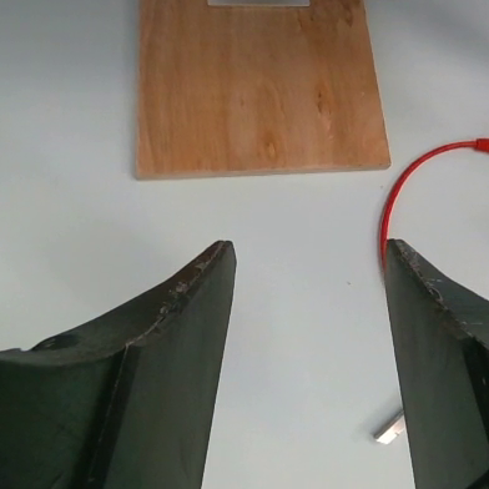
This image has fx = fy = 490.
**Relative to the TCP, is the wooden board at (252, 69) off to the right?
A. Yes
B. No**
B

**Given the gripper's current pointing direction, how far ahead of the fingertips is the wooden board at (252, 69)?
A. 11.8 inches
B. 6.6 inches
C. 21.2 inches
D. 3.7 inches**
A

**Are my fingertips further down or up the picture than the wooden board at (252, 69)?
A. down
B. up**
A

